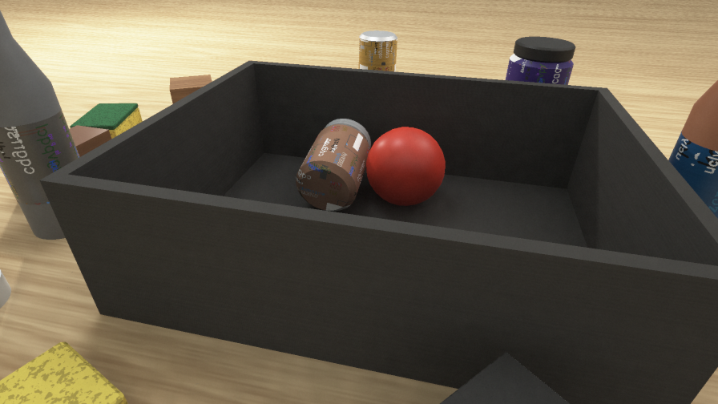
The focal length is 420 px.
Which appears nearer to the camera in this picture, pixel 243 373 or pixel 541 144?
pixel 243 373

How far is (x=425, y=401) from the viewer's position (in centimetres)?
27.3

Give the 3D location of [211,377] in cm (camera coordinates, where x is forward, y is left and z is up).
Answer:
(28.6, 9.9, -11.8)

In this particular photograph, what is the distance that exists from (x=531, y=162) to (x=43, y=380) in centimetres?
47.7

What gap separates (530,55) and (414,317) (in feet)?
1.108

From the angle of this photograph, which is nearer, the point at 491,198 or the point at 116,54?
the point at 491,198

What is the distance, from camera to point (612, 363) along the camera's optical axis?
23.9cm

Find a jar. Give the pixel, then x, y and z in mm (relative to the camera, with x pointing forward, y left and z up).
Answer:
[334,166], at (409, 24, 34)

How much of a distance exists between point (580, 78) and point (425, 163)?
2.153ft

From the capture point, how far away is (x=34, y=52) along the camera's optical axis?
1003 millimetres

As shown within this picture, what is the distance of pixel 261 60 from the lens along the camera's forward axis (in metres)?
0.969

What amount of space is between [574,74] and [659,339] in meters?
0.820

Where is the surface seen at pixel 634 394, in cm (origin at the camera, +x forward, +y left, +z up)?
(24.8, -16.1, -11.2)

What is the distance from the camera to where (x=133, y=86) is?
80.2 cm

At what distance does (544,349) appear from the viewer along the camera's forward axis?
24.5cm

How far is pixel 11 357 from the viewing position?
0.974 ft

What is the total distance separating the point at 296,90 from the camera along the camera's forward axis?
1.663 ft
